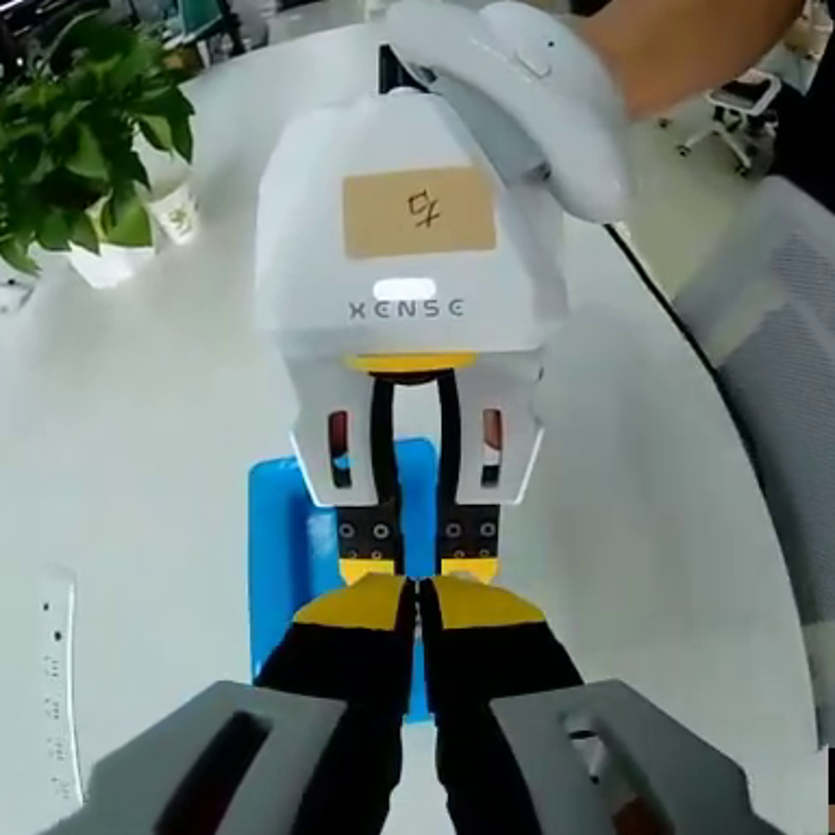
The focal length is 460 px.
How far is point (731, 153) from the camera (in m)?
1.81
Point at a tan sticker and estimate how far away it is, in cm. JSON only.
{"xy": [429, 209], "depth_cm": 7.3}
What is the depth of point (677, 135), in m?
1.90
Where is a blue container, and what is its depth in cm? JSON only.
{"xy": [292, 536], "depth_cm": 30.1}
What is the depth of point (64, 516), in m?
0.33
